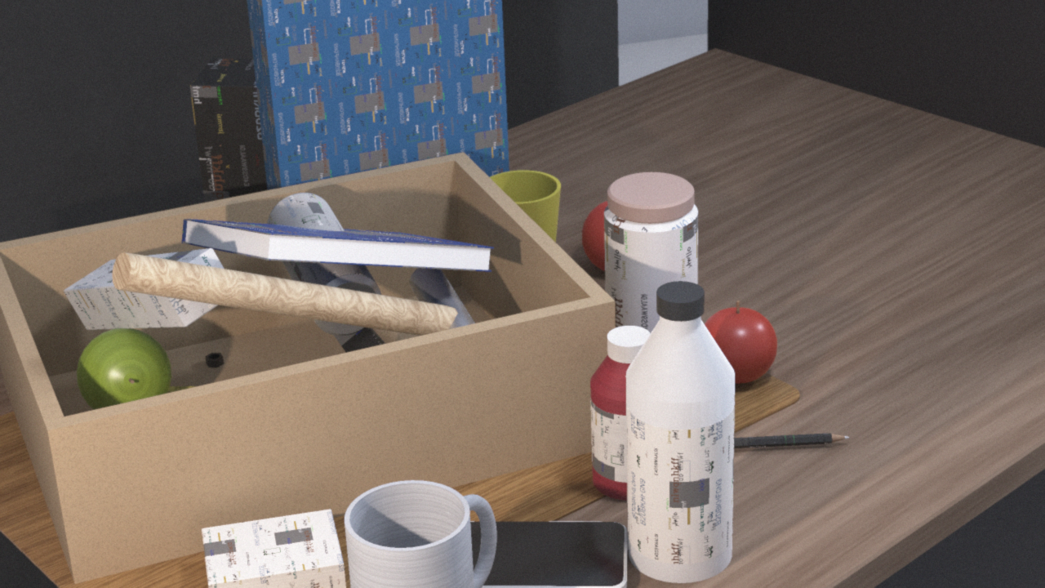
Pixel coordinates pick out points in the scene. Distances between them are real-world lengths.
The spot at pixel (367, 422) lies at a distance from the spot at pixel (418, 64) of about 0.37 m.
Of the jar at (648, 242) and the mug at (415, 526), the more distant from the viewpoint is the jar.
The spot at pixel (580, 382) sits 1.37 m from the camera.
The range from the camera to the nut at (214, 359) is 1.53 m.
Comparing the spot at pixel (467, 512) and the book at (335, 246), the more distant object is the book at (335, 246).
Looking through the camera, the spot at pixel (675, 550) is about 1.25 m away.
